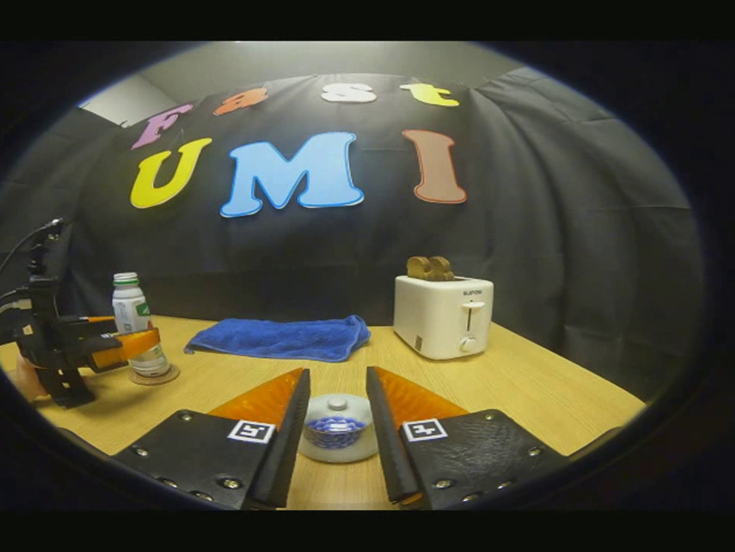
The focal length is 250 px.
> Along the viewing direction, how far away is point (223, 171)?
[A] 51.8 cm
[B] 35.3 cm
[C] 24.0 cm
[A]
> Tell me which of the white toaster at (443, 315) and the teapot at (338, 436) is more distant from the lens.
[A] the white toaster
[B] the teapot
[A]
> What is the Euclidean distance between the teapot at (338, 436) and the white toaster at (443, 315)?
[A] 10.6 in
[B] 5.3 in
[A]
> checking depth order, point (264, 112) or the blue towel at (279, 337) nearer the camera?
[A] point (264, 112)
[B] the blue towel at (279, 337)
[B]
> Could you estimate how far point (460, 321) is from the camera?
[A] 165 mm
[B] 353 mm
[B]
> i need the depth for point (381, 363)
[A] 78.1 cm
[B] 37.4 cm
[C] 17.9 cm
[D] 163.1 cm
[B]
